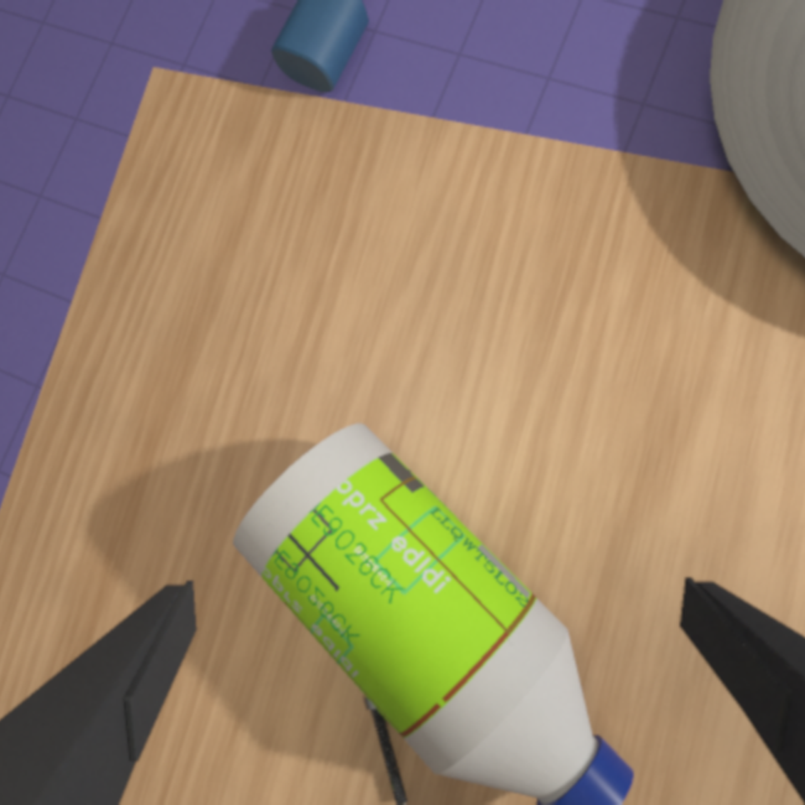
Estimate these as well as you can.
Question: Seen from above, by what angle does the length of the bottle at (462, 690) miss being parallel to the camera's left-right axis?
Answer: 45 degrees

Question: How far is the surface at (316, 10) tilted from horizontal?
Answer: 1 degree

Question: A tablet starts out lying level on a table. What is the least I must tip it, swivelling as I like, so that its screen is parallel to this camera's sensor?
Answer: 13 degrees

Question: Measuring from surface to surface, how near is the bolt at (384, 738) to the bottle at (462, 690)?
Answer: 13 millimeters

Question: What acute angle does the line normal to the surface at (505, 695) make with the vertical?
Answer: 13 degrees

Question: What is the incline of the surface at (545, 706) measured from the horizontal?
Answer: 42 degrees

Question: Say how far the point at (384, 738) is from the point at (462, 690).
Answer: 73 millimeters

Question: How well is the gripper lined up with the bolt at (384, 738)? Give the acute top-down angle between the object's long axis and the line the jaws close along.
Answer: 73 degrees

